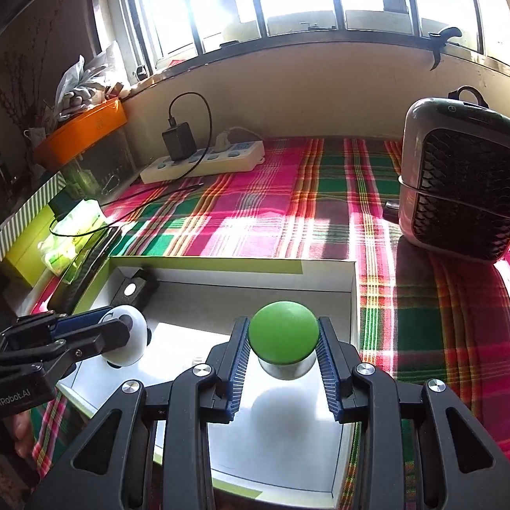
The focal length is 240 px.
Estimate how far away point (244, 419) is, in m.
0.127
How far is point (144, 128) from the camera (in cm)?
46.1
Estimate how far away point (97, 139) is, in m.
0.352
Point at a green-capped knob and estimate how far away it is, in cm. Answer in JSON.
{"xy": [283, 332], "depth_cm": 10.8}
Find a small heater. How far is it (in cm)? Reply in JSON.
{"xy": [470, 162], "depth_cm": 11.6}
